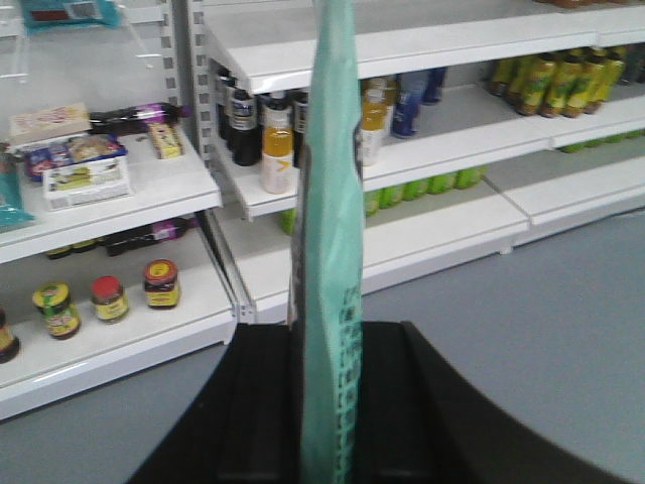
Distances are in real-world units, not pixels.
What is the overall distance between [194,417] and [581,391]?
1.381 meters

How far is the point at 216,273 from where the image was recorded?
138.7cm

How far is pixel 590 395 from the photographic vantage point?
1.231 m

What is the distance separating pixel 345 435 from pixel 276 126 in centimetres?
102.1

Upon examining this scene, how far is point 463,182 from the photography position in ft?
5.274

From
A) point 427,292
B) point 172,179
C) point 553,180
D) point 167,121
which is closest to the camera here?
point 172,179

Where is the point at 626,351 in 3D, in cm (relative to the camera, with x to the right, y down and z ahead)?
(80.7, 31.9, 133.9)

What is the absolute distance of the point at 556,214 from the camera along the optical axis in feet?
5.189

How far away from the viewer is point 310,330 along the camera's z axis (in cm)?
9.0

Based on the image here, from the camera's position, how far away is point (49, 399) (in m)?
1.162

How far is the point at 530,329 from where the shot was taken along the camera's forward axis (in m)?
1.368

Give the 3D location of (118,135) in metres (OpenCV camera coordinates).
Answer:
(-0.516, -0.242, 1.270)

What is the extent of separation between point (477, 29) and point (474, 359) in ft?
2.627

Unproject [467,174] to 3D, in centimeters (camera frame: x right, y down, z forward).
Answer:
(46.0, -17.8, 158.6)

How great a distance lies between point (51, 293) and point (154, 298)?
225 millimetres

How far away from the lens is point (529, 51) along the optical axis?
1.132 m

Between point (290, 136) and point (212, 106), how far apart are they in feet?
1.099

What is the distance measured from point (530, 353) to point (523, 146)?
555mm

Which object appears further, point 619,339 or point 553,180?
point 553,180

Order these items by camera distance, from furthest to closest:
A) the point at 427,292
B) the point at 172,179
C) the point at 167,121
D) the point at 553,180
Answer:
the point at 553,180 → the point at 427,292 → the point at 167,121 → the point at 172,179

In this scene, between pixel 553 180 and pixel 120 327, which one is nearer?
pixel 120 327

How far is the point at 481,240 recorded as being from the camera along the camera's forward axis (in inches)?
59.12

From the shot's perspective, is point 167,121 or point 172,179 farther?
point 167,121
